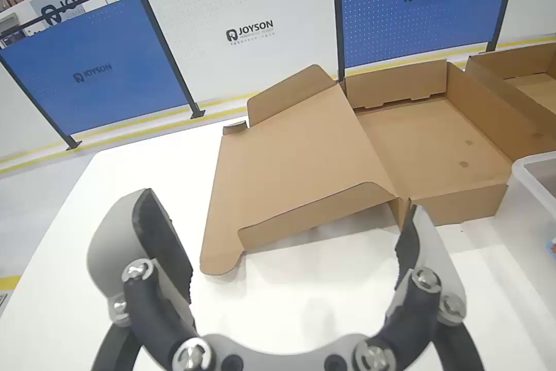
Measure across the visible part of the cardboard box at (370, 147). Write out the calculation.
Actual span ≈ 48.7 cm
Edges: (214, 181), (522, 114)
Apparent span = sqrt((522 - 214)^2 + (181 - 114)^2) = 315 px
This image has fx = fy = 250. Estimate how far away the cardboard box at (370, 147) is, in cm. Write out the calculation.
Distance from the camera = focal length * actual span / apparent span = 250 * 48.7 / 315 = 38.7 cm
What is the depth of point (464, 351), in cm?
7.0
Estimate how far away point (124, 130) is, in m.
2.565
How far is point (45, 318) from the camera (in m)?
0.325
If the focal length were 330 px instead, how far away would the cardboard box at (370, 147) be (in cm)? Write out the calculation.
Distance from the camera = focal length * actual span / apparent span = 330 * 48.7 / 315 = 51.0 cm
